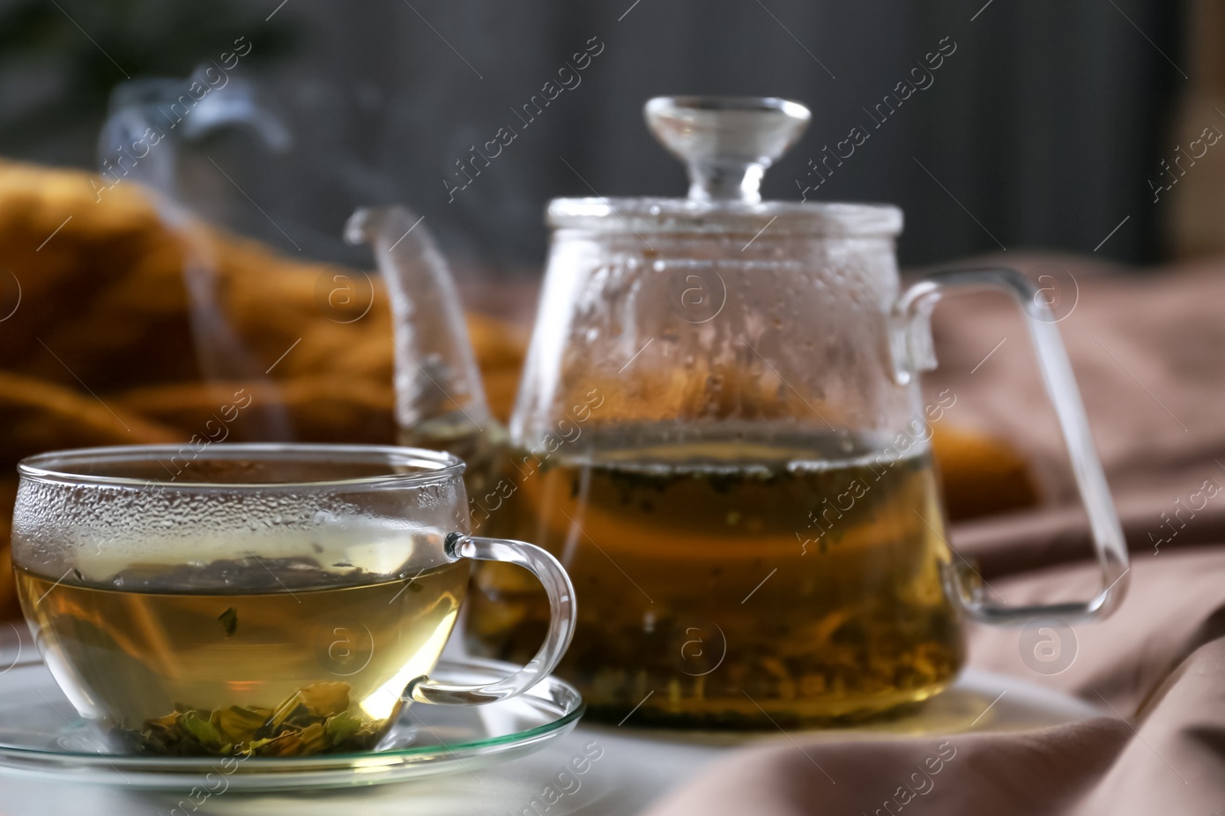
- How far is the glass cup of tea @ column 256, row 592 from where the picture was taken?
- 47.1 centimetres
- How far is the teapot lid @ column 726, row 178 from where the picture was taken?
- 55.9 centimetres
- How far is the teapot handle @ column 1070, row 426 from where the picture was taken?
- 56.5 centimetres
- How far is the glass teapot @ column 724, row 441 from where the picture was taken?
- 54.1 centimetres
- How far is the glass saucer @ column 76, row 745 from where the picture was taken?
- 48.9 centimetres
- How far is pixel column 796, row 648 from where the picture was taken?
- 52.5 centimetres
